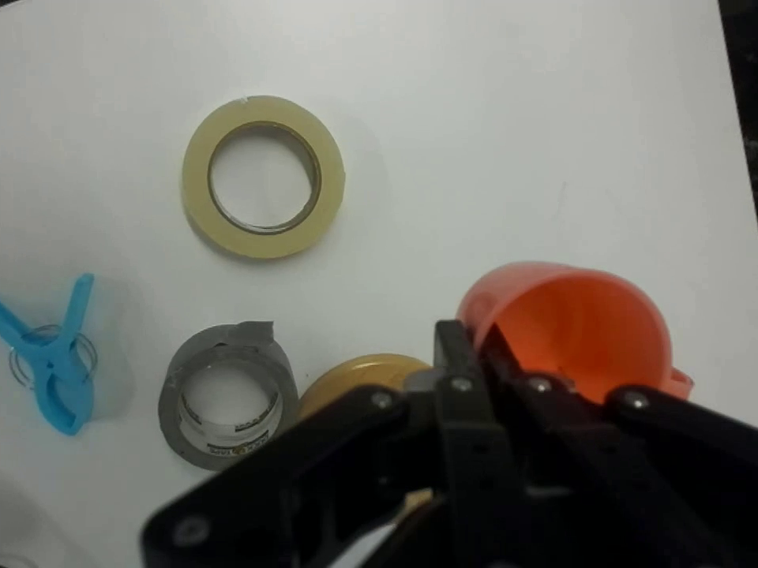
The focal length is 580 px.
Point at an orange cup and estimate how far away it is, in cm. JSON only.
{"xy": [580, 324], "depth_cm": 18.7}
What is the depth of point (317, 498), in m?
0.101
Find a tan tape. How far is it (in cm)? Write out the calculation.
Position in the image: (279, 241)
Edge pixels: (254, 257), (272, 96)
Span in the image = sqrt((272 - 254)^2 + (257 - 96)^2) = 162 px
True span ≈ 11.7 cm
Depth = focal length * true span / span in the image = 580 * 11.7 / 162 = 41.9 cm
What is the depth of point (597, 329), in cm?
18.3
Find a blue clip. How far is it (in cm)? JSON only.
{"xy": [65, 389], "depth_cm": 43.9}
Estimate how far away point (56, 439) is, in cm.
45.8
